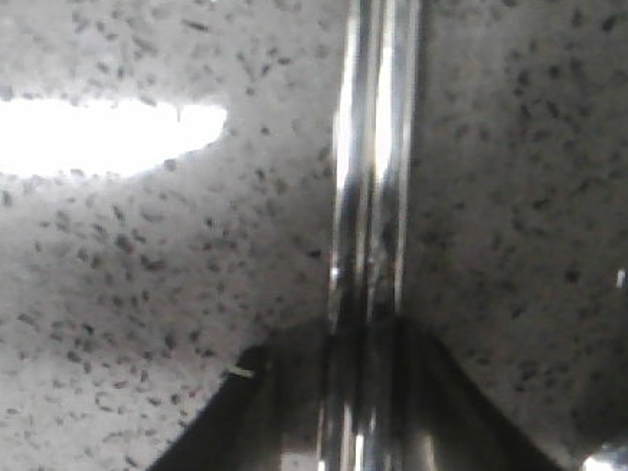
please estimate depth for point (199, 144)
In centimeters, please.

roughly 10.9 cm

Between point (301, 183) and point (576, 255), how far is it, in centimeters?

roughly 4.7 cm

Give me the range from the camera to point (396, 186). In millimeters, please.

roughly 112 mm

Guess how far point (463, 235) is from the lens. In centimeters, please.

roughly 11.5 cm

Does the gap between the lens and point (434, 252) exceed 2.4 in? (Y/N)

Y

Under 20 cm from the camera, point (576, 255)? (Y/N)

Y

